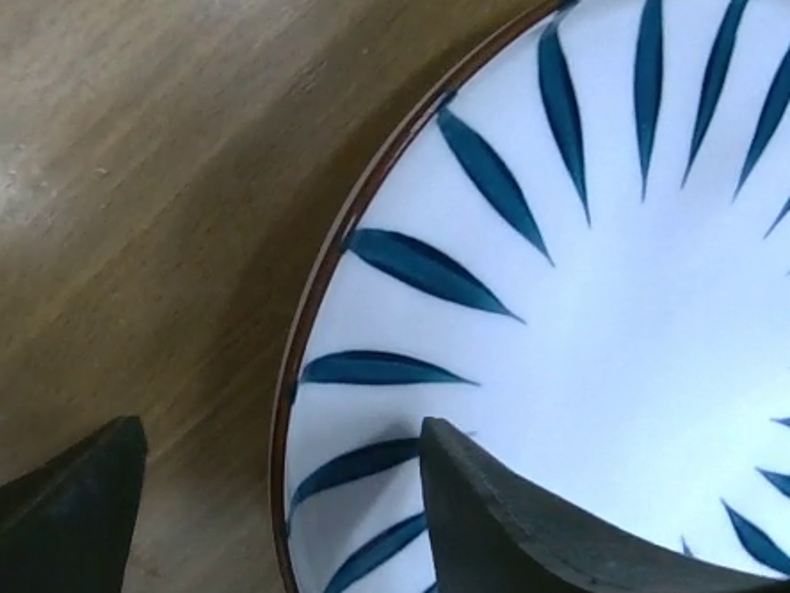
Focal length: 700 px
Q1. Measure the sideways offset of the plate at <600, 262> from the jaws. Measure in centimetres. Round it. Count left as positive.
A1. -7

Q2. How far away along the pointing direction is the plate at <600, 262> from the gripper fingertips? Measure in centimetres. Round it.
A2. 4

